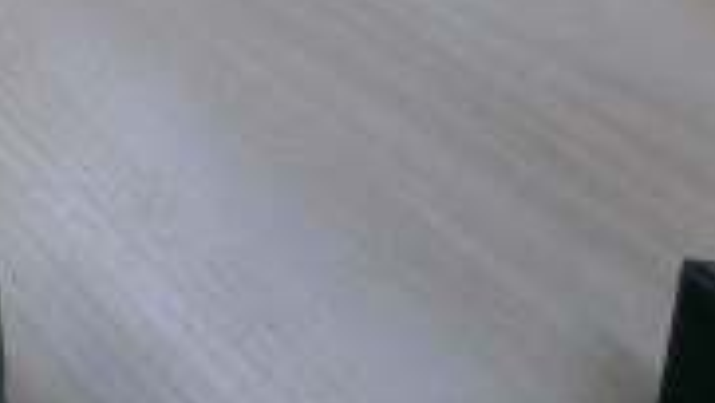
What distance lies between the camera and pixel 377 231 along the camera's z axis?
0.119 m

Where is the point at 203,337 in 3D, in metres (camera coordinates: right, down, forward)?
(-0.020, 0.017, 0.108)

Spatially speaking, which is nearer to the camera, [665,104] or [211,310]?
[211,310]

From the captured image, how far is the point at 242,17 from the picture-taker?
0.138 meters

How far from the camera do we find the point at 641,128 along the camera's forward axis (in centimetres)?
13.3

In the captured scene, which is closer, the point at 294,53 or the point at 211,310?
the point at 211,310

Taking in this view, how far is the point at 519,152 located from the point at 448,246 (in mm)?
20

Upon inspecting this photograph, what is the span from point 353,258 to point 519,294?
0.073 ft

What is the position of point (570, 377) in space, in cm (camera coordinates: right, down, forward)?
(2.6, 2.2, 11.0)

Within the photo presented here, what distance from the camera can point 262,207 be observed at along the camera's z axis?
0.119 metres

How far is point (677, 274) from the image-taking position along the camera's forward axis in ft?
0.394

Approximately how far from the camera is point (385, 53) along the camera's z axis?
0.448 ft

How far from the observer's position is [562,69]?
138 mm

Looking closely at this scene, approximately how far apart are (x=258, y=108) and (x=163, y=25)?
22 millimetres

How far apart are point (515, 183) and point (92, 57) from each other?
66 millimetres

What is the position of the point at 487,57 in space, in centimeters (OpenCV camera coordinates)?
(2.0, -2.2, 13.8)

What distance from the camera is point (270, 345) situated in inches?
4.25

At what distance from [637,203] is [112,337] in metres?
0.075

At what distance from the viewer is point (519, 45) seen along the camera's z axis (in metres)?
0.140

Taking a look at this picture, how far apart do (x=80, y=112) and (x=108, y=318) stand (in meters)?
0.034

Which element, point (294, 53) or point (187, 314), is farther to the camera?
point (294, 53)
